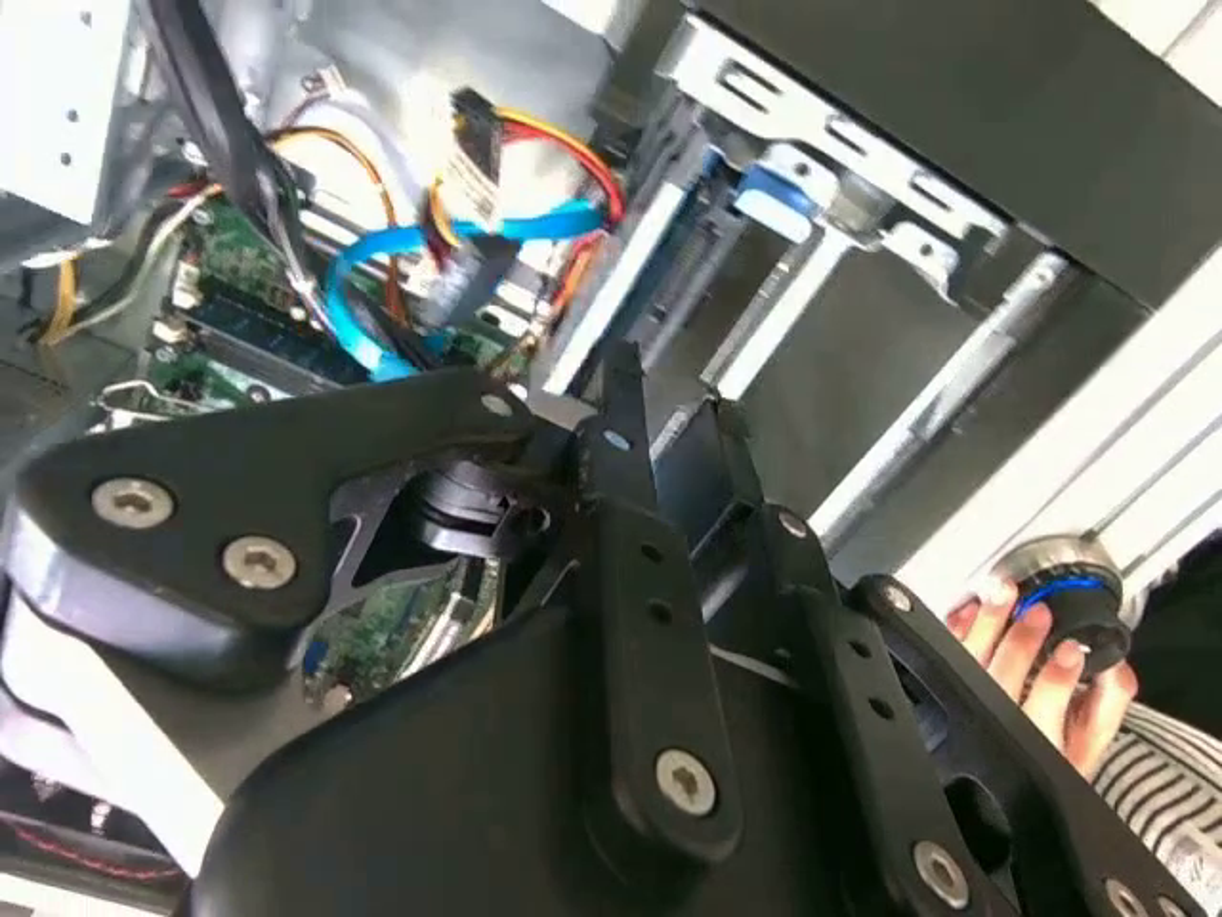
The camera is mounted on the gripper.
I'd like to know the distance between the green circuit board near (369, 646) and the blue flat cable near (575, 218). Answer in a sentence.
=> My estimate is 31.6 cm.
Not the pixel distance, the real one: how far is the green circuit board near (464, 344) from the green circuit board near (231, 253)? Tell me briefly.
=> Around 10.6 cm.
